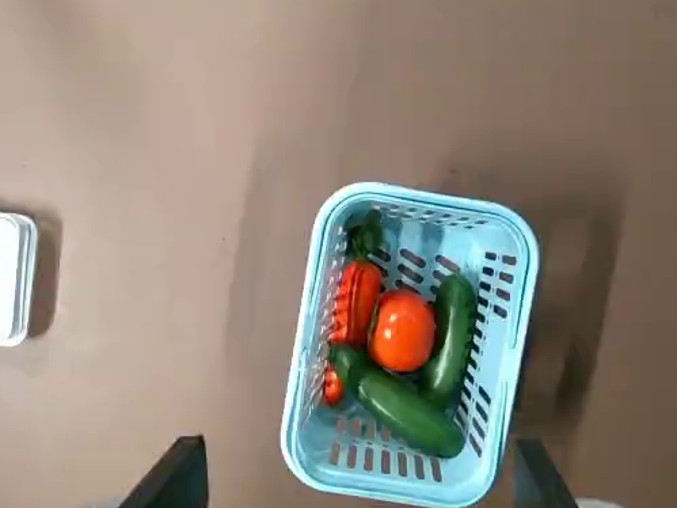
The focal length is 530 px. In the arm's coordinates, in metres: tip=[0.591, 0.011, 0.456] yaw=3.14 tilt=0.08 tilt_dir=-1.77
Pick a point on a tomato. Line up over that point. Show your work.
Tomato: at (402, 330)
Spot straight below the gripper: (380, 297)
Error right in the picture ≈ 0.023 m
Error up in the picture ≈ -0.032 m
Picture right, in the arm's axes = (cos(yaw), sin(yaw)) = (cos(3.14), sin(3.14)) = (-1.000, 0.002)
Picture up, in the arm's axes = (-sin(yaw), cos(yaw)) = (-0.002, -1.000)
Move = error right × picture right + error up × picture up = 0.023 × (-1.000, 0.002) + (-0.032) × (-0.002, -1.000) = (-0.023, 0.032) m
Goal = tip + move = (0.591, 0.011) + (-0.023, 0.032) = (0.568, 0.043) m
Length of the move = √((-0.023)² + 0.032²) = 0.039 m
Lined up before the move (within 0.02 m)? 0.039 ≥ 0.02, so no
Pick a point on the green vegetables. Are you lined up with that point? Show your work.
Green vegetables: at (404, 406)
Spot straight below the gripper: (380, 297)
Error right in the picture ≈ 0.025 m
Error up in the picture ≈ -0.108 m
Picture right, in the arm's axes = (cos(yaw), sin(yaw)) = (cos(3.14), sin(3.14)) = (-1.000, 0.002)
Picture up, in the arm's axes = (-sin(yaw), cos(yaw)) = (-0.002, -1.000)
Move = error right × picture right + error up × picture up = 0.025 × (-1.000, 0.002) + (-0.108) × (-0.002, -1.000) = (-0.025, 0.108) m
Goal = tip + move = (0.591, 0.011) + (-0.025, 0.108) = (0.566, 0.119) m
Length of the move = √((-0.025)² + 0.108²) = 0.111 m
Lined up (within 0.02 m)? 0.111 ≥ 0.02, so no
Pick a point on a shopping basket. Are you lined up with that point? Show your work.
Shopping basket: at (501, 340)
Spot straight below the gripper: (380, 297)
Error right in the picture ≈ 0.114 m
Error up in the picture ≈ -0.034 m
Picture right, in the arm's axes = (cos(yaw), sin(yaw)) = (cos(3.14), sin(3.14)) = (-1.000, 0.002)
Picture up, in the arm's axes = (-sin(yaw), cos(yaw)) = (-0.002, -1.000)
Move = error right × picture right + error up × picture up = 0.114 × (-1.000, 0.002) + (-0.034) × (-0.002, -1.000) = (-0.114, 0.034) m
Goal = tip + move = (0.591, 0.011) + (-0.114, 0.034) = (0.477, 0.045) m
Length of the move = √((-0.114)² + 0.034²) = 0.119 m
Lined up (within 0.02 m)? 0.119 ≥ 0.02, so no
